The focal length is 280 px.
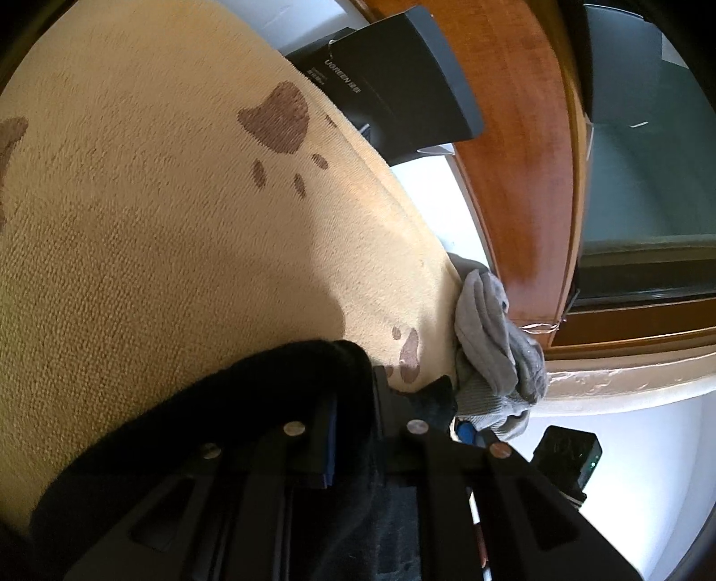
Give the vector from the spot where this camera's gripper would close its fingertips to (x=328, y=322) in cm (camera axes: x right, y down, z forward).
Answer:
(-1.1, -2.5, 0.1)

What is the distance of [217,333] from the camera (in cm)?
8.5

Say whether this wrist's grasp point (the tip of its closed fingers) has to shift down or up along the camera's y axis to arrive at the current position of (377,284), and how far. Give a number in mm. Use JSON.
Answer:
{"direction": "up", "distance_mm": 46}

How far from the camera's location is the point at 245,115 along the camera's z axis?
9.1cm

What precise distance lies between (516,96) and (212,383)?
0.22 meters

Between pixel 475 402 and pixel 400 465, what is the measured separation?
0.26 meters

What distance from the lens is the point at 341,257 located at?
14.3cm

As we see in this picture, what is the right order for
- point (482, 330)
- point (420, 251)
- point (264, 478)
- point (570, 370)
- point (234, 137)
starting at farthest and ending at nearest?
point (570, 370) > point (482, 330) > point (420, 251) > point (234, 137) > point (264, 478)

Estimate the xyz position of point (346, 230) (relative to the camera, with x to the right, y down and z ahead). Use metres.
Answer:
(-0.003, -0.039, 0.147)

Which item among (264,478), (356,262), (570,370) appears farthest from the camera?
(570,370)

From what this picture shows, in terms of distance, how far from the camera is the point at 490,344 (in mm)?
278

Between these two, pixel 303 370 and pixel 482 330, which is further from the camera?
pixel 482 330

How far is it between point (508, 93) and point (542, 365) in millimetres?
329

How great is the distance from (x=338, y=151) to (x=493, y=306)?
0.807 ft

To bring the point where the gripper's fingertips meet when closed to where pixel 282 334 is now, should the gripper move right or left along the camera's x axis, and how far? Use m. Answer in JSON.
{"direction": "left", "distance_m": 0.028}

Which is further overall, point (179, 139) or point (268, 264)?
point (268, 264)

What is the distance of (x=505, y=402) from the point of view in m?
0.28

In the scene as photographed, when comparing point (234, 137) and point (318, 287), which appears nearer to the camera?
point (234, 137)

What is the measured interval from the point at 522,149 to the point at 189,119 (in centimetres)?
20.7

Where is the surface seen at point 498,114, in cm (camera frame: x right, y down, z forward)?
(9.7, -12.5, 13.1)

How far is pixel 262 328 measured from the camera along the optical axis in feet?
0.33

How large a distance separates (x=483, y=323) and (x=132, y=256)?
313 millimetres

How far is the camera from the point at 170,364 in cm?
7.0

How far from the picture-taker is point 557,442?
0.20m

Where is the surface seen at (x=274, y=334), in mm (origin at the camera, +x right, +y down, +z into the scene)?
(-31, 13, 105)

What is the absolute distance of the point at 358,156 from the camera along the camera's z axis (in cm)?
15.1

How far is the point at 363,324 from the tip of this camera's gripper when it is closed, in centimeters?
3.4
